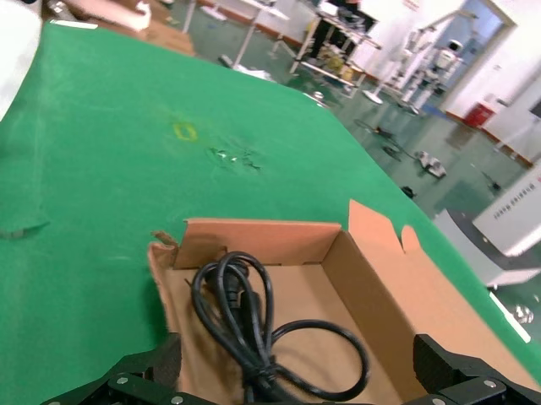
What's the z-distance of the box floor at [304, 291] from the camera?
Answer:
0.34 m.
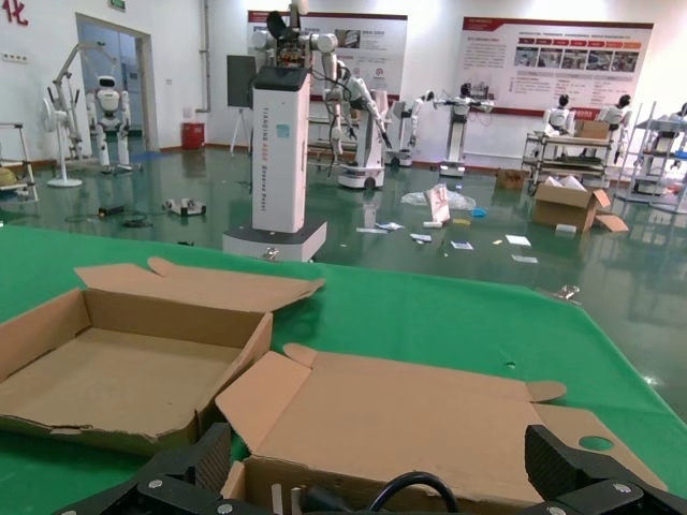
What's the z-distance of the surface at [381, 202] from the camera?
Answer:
5.14 m.
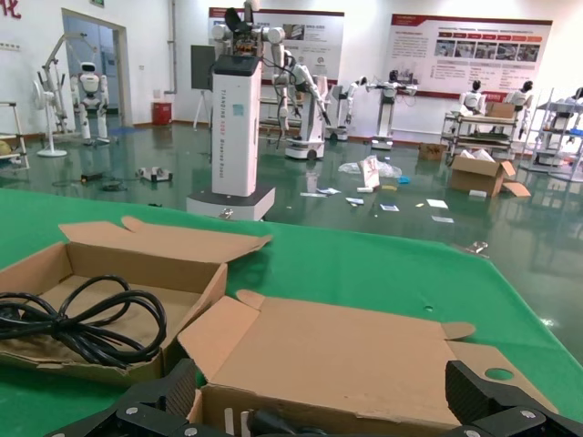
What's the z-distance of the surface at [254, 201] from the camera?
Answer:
2.59 m.
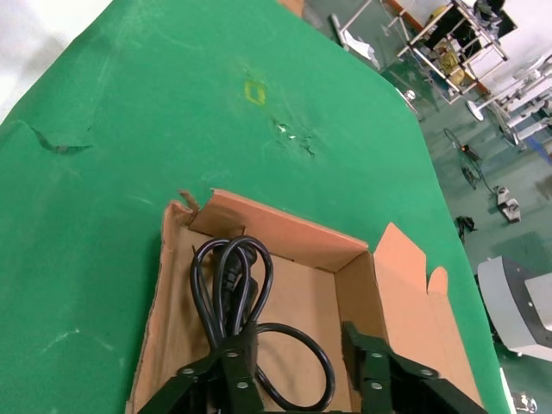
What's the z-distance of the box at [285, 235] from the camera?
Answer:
0.31 m.
